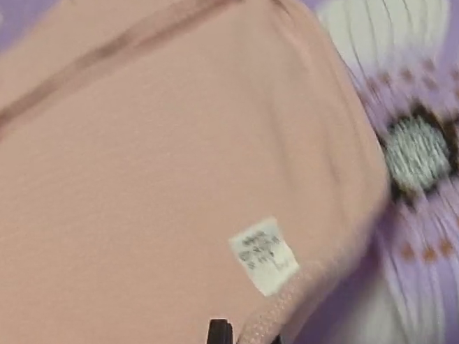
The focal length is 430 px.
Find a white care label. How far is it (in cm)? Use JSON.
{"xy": [263, 257], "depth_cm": 19.2}
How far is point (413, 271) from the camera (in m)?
0.17
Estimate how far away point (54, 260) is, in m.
0.25
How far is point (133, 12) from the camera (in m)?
0.34
